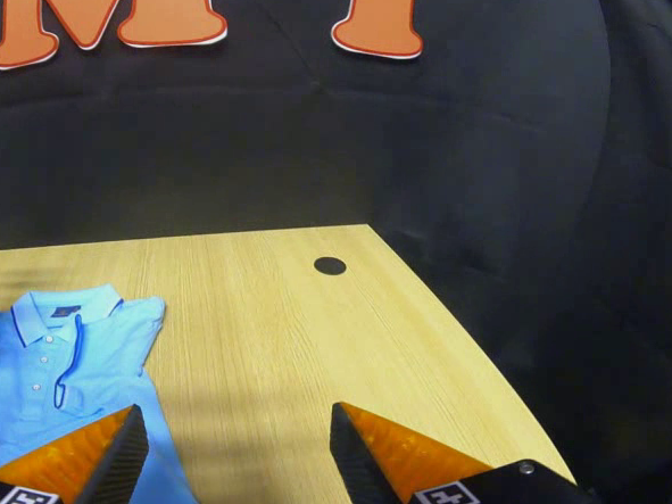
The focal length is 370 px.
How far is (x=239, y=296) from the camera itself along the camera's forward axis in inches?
18.78

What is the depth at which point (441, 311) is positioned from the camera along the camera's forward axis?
0.500 meters

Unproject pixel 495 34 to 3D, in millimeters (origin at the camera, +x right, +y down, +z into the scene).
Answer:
(321, -421, 496)

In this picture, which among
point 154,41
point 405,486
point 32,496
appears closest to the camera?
point 32,496

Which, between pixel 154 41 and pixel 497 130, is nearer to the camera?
pixel 154 41

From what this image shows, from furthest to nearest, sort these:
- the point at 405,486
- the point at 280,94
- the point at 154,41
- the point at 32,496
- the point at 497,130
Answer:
the point at 497,130 > the point at 280,94 > the point at 154,41 > the point at 405,486 > the point at 32,496

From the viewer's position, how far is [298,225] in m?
0.667

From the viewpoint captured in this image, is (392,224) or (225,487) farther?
(392,224)

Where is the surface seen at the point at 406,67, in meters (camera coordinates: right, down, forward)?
(0.132, -0.323, 0.508)

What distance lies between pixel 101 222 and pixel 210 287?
9.83 inches

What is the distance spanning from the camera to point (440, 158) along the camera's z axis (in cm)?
64.7

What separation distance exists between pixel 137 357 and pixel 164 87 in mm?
406

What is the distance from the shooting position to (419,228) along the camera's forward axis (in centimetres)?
72.0

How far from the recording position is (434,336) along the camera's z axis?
45.2 cm

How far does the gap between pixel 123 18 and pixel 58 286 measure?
455mm

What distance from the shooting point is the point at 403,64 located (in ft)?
1.649

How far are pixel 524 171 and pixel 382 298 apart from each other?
0.415m

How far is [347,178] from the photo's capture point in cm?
62.4

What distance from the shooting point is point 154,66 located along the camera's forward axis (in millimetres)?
391

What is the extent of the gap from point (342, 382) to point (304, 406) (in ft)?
0.176

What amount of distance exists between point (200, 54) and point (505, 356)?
3.047 ft

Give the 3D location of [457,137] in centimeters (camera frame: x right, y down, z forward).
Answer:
(23.6, -23.2, 62.0)
